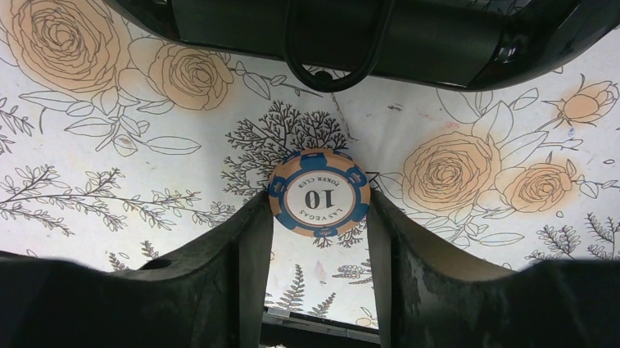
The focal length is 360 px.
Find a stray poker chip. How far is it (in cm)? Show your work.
Location: (319, 194)
Edge pixels: (269, 193), (369, 193)
Apparent size = 369 - 269 = 100 px
Physical size ~ 3.9 cm
Depth = focal length * physical size / apparent size = 360 * 3.9 / 100 = 14.0 cm
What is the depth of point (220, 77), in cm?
12.3
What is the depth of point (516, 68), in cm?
10.0
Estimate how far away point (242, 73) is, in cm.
12.2
